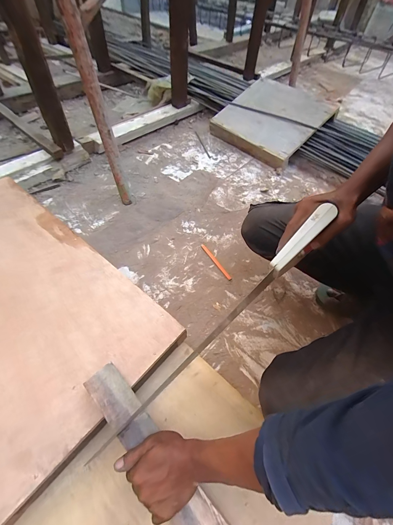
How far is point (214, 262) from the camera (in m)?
0.775
